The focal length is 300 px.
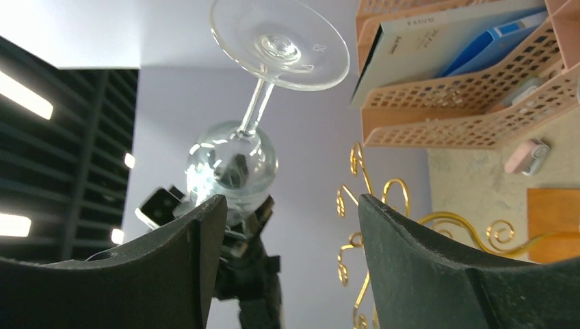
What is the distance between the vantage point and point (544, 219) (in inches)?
18.16

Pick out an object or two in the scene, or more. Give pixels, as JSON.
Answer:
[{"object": "stem", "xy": [257, 106]}]

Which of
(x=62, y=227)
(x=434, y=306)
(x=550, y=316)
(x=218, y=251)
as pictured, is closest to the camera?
(x=550, y=316)

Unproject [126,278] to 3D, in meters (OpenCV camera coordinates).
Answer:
(-0.035, 0.023, 0.061)

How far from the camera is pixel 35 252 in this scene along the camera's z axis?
1.87 metres

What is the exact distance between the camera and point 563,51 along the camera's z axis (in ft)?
1.19

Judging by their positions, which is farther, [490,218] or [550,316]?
[490,218]

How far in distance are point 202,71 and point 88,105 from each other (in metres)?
1.83

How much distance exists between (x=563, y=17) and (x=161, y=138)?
94.9 centimetres

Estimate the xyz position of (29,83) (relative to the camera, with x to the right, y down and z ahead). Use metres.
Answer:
(-1.634, -0.525, 1.805)

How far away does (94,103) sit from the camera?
234.0 centimetres

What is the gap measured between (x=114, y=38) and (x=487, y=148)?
0.98 meters

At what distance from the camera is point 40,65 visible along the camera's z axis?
1.88 metres

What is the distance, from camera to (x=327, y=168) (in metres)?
0.92

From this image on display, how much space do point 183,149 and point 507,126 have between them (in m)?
0.83

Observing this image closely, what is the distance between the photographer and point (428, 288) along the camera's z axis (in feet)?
0.24

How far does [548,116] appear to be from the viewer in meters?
0.47

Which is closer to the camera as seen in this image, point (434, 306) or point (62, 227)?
point (434, 306)
